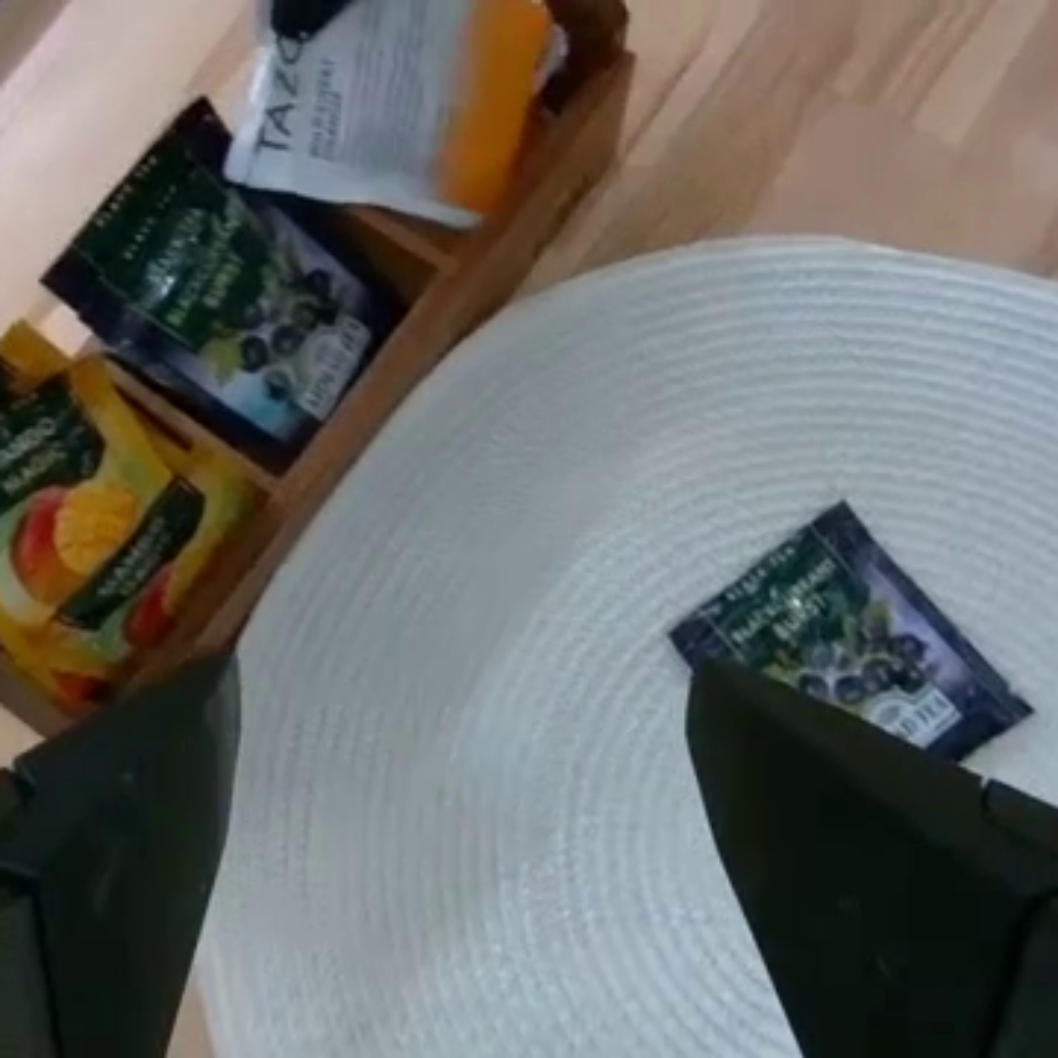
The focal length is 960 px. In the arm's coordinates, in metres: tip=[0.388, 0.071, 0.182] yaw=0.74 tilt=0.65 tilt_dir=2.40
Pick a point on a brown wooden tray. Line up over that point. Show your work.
Brown wooden tray: at (459, 263)
Where the gripper would land: (479, 779)
Error right in the image ~ -0.002 m
Error up in the image ~ 0.142 m
Image right, in the arm's axes = (cos(yaw), sin(yaw)) = (cos(0.74), sin(0.74)) = (0.738, 0.674)
Image up, in the arm's axes = (-sin(yaw), cos(yaw)) = (-0.674, 0.738)
Move = error right * image right + error up * image up = -0.002 * (0.738, 0.674) + 0.142 * (-0.674, 0.738) = (-0.097, 0.103) m
Target = tip + move = (0.388, 0.071) + (-0.097, 0.103) = (0.291, 0.174) m
Distance to move = sqrt((-0.097)**2 + 0.103**2) = 0.141 m
Lined up before moving (within 0.02 m)? 0.141 >= 0.02, so no
